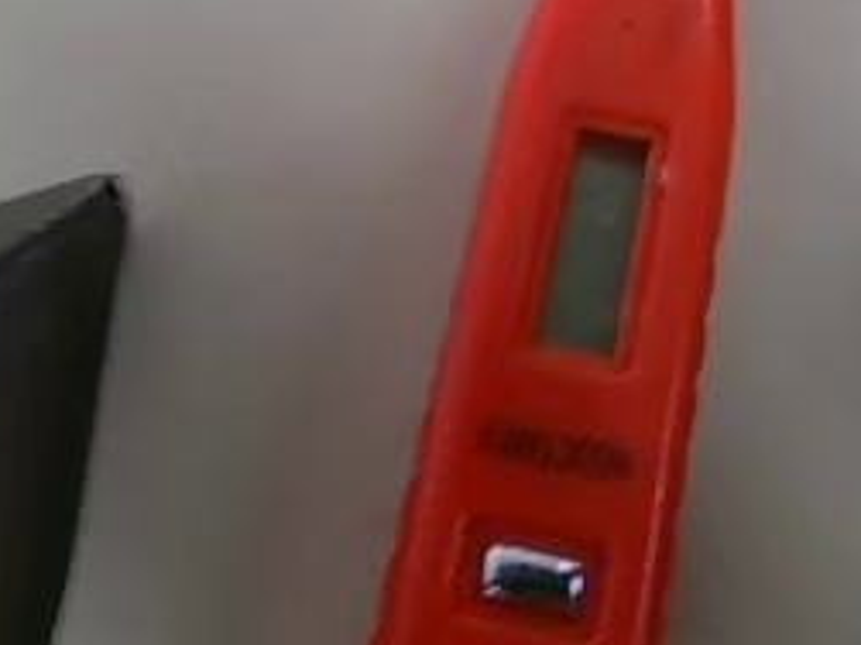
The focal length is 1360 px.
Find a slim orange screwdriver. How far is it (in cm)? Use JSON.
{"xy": [595, 324], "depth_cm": 8.8}
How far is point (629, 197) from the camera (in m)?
0.092
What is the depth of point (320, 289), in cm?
9.8
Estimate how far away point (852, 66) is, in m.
0.102
